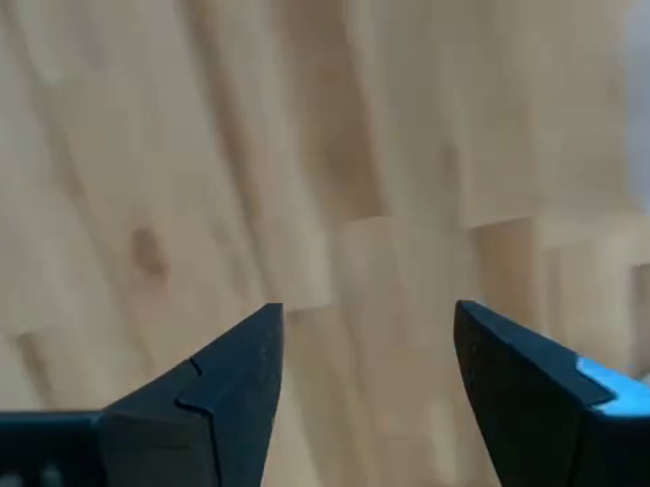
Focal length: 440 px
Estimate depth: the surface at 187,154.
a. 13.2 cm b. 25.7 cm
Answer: b.
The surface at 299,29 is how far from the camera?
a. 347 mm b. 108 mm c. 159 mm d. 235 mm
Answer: d.
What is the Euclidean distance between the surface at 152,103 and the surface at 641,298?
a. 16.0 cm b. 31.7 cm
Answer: b.
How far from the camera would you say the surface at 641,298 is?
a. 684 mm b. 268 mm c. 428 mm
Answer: b.
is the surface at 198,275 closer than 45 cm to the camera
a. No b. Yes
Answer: b.
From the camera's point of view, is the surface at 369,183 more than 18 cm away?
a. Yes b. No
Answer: a.
